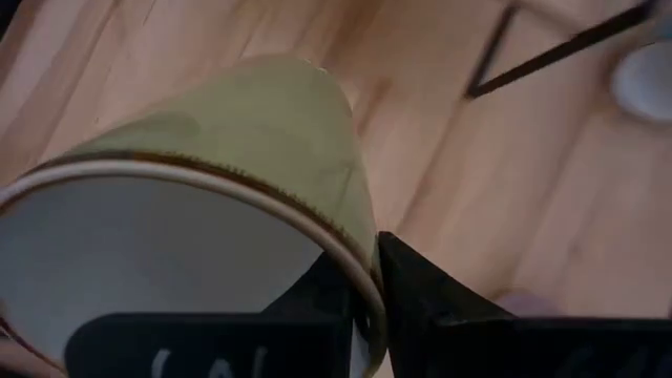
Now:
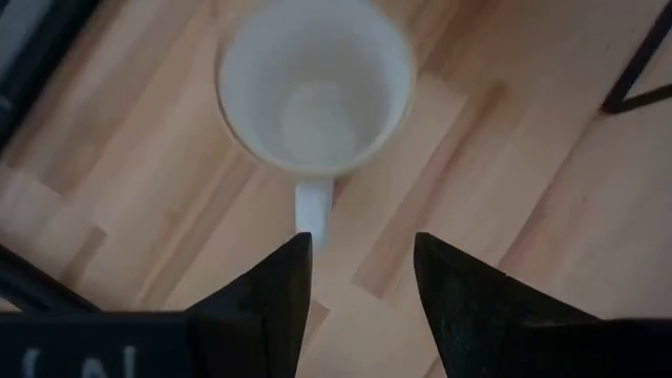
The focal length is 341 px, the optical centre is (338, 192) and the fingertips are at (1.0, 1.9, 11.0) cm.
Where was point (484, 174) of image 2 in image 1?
[379, 156]
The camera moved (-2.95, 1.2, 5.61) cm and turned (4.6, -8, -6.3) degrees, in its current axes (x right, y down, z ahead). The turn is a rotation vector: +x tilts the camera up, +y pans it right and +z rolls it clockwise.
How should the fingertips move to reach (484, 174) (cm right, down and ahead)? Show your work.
Match in image 1: (379, 156)
Lens distortion: small
Without the rotation = (379, 156) rotated by (-4.6, 8, 6.3) degrees = (430, 190)
Parallax in x = 430 − 484 = -54 px
Pixels from centre = 430 − 338 = 92 px
Depth = (focal length × move right − pixels from centre × move ahead) ÷ parallax = (341 × (-2.95) − 92 × 5.61) ÷ (-54) = (-1005.95 − 516.12) ÷ (-54) = -1522.07 ÷ (-54) = 28.2 cm
Right of the camera = (x − centre x) × depth ÷ focal length = (484 − 338) × 28.2 ÷ 341 = 12.1 cm
Down from the camera = (y − centre y) × depth ÷ focal length = (174 − 192) × 28.2 ÷ 341 = -1.5 cm
From the fingertips = (right, down, depth) − fingertips = (12.1, -1.5, 28.2) − (1.0, 1.9, 11.0) = (11.1, -3.4, 17.2) cm
If I closed now, would that point be between the fingertips? no
